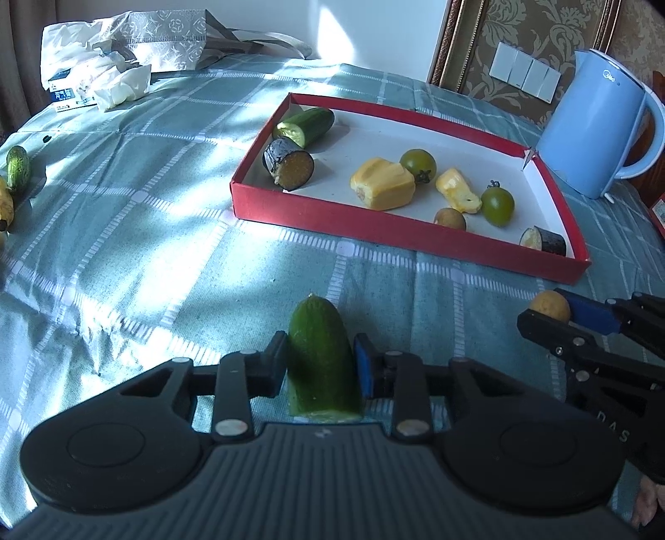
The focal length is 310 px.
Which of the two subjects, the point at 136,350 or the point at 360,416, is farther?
the point at 136,350

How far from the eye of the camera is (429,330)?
7.44 inches

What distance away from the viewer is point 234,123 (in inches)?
12.68

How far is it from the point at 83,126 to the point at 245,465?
492mm

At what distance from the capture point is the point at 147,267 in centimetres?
19.1

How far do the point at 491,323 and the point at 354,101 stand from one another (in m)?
0.275

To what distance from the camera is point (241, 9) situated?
575 mm

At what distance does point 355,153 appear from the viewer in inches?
11.82

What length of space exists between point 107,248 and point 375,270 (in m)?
0.203

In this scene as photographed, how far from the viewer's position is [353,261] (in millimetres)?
218

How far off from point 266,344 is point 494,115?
22.53 inches

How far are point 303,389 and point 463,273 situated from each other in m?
0.161

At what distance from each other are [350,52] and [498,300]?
2.309ft

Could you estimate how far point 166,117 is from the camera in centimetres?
32.8

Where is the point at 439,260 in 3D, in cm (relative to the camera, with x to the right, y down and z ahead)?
(9.0, -0.3, 22.7)

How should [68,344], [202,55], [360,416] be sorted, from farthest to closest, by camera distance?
[202,55]
[68,344]
[360,416]

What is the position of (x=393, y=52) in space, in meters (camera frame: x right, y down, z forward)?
(0.173, -0.511, 0.611)

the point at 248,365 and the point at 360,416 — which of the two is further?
the point at 360,416

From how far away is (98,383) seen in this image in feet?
0.451

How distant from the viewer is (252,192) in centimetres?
20.5

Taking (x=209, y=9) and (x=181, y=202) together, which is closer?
(x=181, y=202)

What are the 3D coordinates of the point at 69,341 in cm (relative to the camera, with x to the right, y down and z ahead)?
(-16.5, 5.1, 14.7)

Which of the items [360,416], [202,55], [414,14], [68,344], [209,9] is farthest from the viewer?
[209,9]
